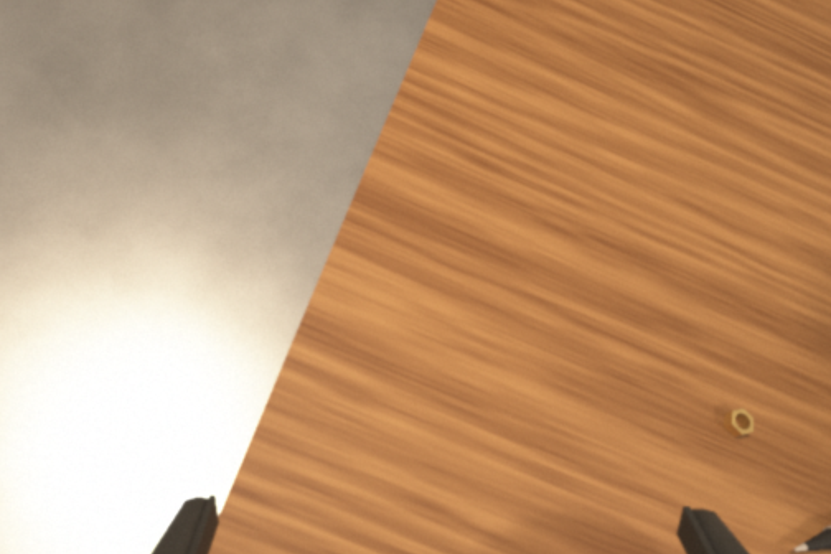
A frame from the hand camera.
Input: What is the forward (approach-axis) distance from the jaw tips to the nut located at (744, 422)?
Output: ~14.4 centimetres.
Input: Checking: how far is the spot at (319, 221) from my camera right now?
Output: ~27.2 centimetres.
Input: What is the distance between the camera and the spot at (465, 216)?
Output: ~29.0 centimetres.
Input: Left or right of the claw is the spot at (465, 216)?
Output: Right.
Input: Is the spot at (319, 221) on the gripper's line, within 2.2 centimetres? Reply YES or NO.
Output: NO.
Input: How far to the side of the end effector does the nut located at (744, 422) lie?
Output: Right: 13.0 centimetres.
